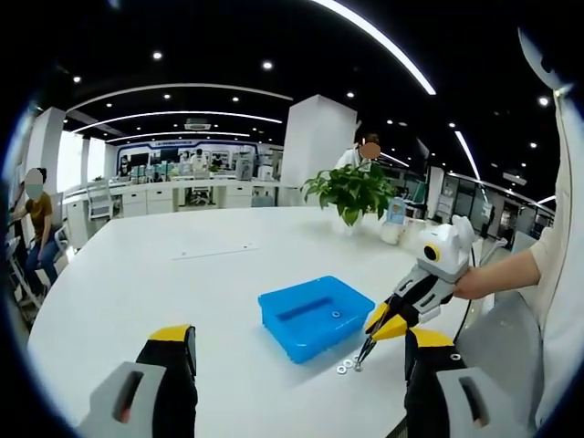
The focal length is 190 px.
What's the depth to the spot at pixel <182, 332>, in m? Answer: 0.08 m.
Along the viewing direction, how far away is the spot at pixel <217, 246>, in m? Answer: 0.57 m.
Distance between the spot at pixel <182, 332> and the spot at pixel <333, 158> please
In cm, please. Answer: 335 cm.
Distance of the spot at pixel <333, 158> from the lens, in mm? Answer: 3072 mm.
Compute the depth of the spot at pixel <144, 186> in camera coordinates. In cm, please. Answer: 182 cm.
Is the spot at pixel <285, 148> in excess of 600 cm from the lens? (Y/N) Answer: N.
